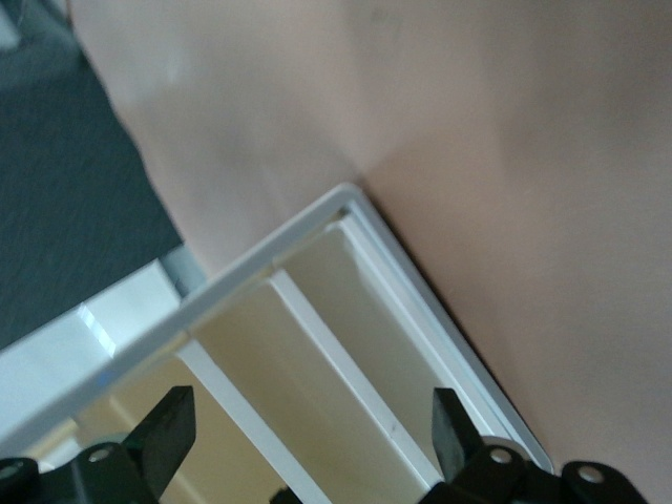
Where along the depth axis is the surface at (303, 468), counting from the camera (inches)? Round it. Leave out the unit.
9
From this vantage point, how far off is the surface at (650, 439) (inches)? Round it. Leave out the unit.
10
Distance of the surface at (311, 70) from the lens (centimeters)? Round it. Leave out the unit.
27
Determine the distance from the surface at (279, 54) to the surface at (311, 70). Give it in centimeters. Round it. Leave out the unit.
3
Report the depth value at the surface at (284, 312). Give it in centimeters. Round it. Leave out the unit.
26
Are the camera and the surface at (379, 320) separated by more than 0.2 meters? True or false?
True
